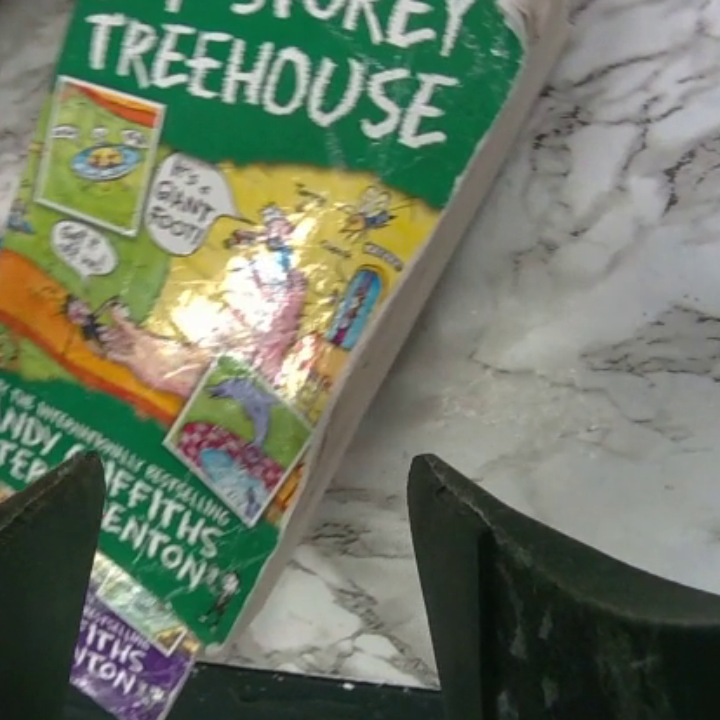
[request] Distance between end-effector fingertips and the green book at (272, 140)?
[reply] It measures 8.7 cm.
